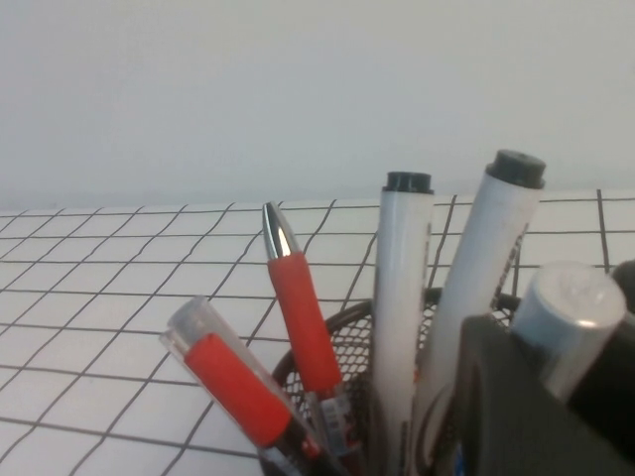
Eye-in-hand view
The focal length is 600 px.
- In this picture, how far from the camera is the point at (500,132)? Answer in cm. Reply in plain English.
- In this image, the depth of the point at (500,132) is roughly 41.9 cm.
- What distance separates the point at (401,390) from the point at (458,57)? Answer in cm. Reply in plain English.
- The point at (458,57) lies at a distance from the point at (401,390) of about 29.4 cm.
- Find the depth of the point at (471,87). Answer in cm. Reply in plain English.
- The camera's distance to the point at (471,87) comes out to 40.8 cm.
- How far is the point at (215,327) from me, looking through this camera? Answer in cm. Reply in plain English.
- The depth of the point at (215,327) is 13.0 cm.
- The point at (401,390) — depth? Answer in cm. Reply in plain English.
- The distance between the lens and the point at (401,390) is 16.5 cm.
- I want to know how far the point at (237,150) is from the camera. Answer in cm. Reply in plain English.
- From the lens, the point at (237,150) is about 49.4 cm away.
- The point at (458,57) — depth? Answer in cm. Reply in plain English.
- The scene depth at the point at (458,57) is 39.8 cm.
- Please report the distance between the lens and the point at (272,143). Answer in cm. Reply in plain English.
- Judging by eye, the point at (272,143) is 48.0 cm from the camera.
